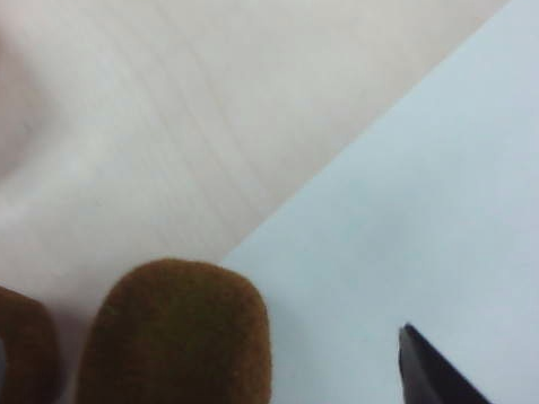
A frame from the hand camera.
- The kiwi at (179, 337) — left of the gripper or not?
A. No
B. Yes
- B
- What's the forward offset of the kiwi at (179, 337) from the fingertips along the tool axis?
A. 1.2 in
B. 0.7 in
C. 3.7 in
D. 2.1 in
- A
